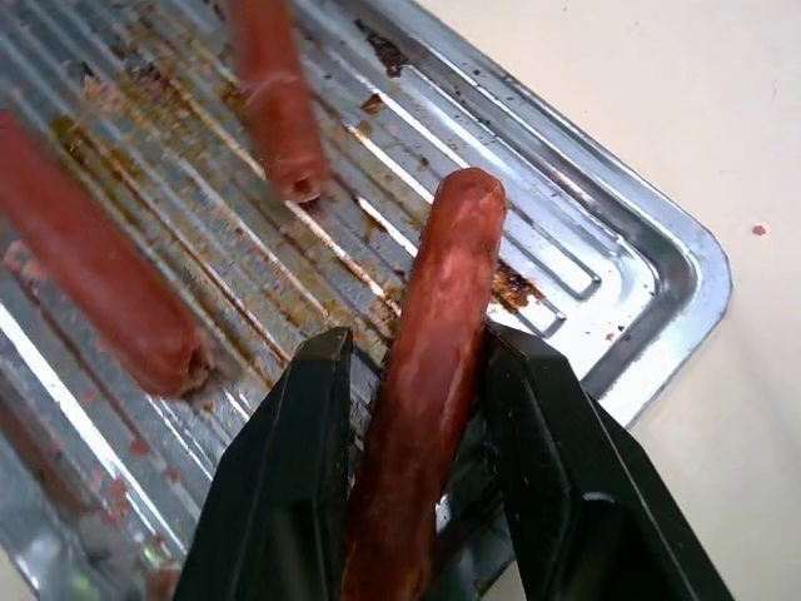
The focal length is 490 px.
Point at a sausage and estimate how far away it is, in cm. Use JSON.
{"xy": [432, 337], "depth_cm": 9.0}
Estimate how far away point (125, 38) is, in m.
0.144
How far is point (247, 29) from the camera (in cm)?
12.8
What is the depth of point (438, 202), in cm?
10.6
